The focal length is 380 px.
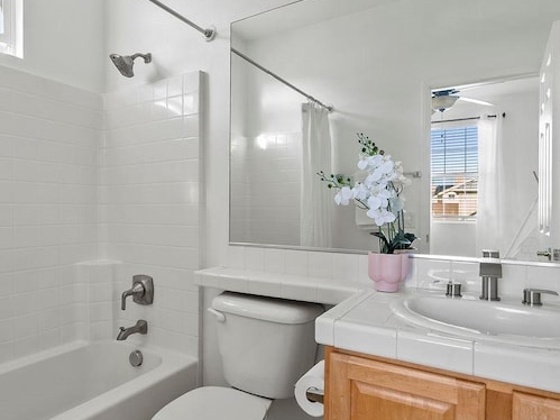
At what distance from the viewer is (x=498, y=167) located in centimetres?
126

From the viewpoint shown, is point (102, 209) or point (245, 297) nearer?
point (245, 297)

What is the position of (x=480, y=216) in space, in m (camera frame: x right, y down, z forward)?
(0.69, 0.02, 1.29)

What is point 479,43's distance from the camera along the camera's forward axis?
1.30 metres

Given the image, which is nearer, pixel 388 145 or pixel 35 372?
pixel 388 145

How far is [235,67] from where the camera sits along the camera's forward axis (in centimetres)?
180

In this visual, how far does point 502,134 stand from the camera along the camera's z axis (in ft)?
4.11

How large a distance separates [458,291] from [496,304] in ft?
0.37

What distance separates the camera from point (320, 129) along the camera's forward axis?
1611 millimetres

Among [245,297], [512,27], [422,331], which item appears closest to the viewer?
[422,331]

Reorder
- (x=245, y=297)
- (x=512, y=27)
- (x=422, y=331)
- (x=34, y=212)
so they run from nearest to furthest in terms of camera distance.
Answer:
(x=422, y=331) → (x=512, y=27) → (x=245, y=297) → (x=34, y=212)

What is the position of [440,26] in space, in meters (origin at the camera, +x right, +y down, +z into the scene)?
(0.58, -0.66, 1.38)

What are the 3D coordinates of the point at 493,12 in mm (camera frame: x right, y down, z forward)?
(722, -666, 1288)

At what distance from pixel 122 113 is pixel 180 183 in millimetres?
616

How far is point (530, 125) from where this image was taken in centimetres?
122

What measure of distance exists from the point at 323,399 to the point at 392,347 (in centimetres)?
25

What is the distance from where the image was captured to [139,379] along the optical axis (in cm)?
159

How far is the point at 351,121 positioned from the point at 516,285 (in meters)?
0.83

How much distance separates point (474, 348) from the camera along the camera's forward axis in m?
0.74

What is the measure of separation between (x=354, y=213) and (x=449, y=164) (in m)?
0.39

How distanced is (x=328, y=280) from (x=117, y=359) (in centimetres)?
129

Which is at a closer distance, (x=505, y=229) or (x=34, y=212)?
(x=505, y=229)

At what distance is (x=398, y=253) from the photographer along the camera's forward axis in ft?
4.25
